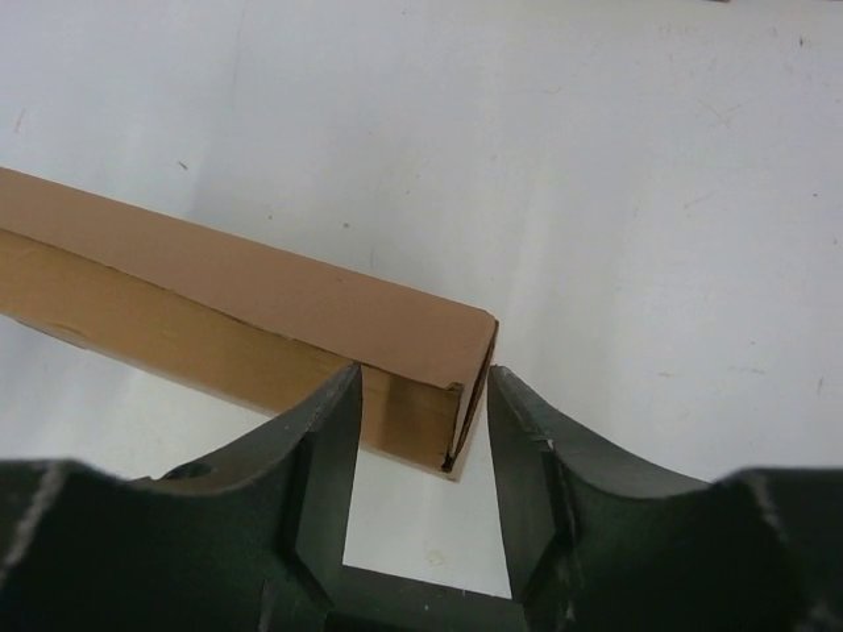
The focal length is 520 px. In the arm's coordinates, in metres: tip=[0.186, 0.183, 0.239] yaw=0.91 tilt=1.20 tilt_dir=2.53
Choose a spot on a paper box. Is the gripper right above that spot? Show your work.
Paper box: pixel (264, 310)
Where the gripper would land: (433, 392)
Gap right in the picture ≈ -0.064 m
Gap up in the picture ≈ 0.034 m
Picture right, in the arm's axes = (cos(yaw), sin(yaw)) = (cos(0.91), sin(0.91)) = (0.614, 0.790)
Picture up, in the arm's axes = (-sin(yaw), cos(yaw)) = (-0.790, 0.614)
Move = gap right * picture right + gap up * picture up = -0.064 * (0.614, 0.790) + 0.034 * (-0.790, 0.614) = (-0.066, -0.030) m
New position = tip + move = (0.186, 0.183) + (-0.066, -0.030) = (0.120, 0.153) m
Length of the move = sqrt((-0.066)^2 + (-0.030)^2) = 0.072 m
Lined up (within 0.02 m)? 0.072 >= 0.02, so no
